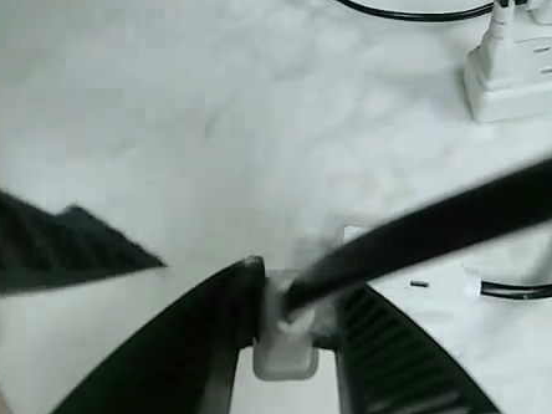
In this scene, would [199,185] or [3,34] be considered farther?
[3,34]

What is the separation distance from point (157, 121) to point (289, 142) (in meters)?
0.06

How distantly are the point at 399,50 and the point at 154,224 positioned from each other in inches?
5.21

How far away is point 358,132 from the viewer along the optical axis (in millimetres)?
235

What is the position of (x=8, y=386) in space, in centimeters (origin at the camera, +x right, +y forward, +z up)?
(-9.1, 20.1, -6.1)

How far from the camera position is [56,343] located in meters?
0.21

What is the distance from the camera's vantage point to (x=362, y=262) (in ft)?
0.26

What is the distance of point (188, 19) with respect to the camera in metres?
0.26

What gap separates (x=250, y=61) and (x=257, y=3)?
33 mm

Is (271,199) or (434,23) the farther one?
(434,23)

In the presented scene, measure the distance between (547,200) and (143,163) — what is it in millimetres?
197

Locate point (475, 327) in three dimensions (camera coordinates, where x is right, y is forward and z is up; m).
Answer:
(0.073, 0.202, -0.044)

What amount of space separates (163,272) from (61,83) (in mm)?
99

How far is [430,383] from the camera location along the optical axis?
0.09m

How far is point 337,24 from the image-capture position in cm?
25.7

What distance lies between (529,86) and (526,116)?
0.01 metres

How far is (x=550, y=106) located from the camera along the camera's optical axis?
0.23 m

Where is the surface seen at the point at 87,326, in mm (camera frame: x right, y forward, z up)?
(-67, 208, -42)

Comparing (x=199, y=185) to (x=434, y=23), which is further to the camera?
(x=434, y=23)

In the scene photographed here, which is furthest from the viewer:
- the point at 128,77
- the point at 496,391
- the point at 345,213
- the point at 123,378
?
the point at 128,77

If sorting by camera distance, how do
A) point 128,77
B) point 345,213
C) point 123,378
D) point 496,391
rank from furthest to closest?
1. point 128,77
2. point 345,213
3. point 496,391
4. point 123,378

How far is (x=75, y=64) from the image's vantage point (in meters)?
0.25

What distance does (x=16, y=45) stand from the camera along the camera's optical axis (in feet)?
0.84
